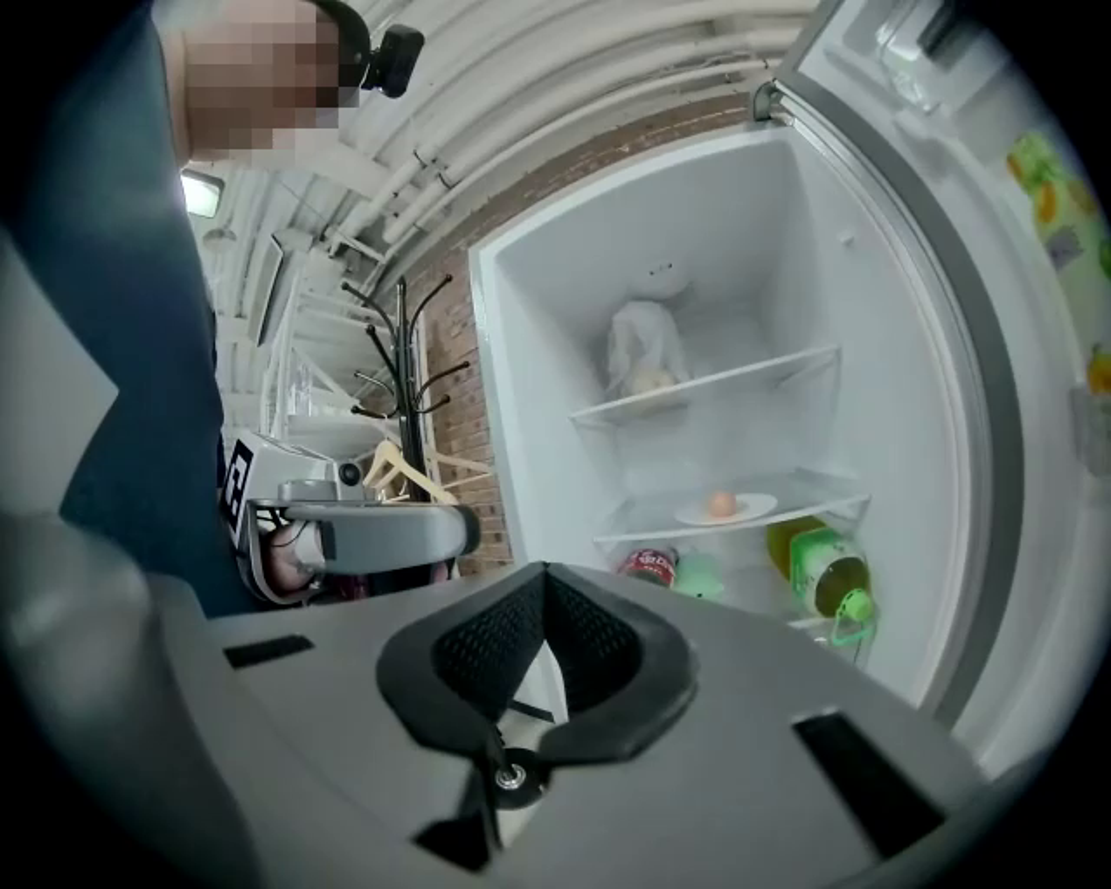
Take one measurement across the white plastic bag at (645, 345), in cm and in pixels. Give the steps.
True size: about 13.3 cm
Endpoints: (607, 354), (677, 338)
Size in pixels = sqrt((677 - 607)^2 + (354 - 338)^2) = 72 px
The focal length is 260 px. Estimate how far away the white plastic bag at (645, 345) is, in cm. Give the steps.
Depth = focal length * true size / size in pixels = 260 * 13.3 / 72 = 48.0 cm
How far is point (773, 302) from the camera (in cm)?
37.8
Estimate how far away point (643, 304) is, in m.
0.423
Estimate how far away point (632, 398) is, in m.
0.372
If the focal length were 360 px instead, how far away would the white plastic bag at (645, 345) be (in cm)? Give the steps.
Depth = focal length * true size / size in pixels = 360 * 13.3 / 72 = 66.5 cm
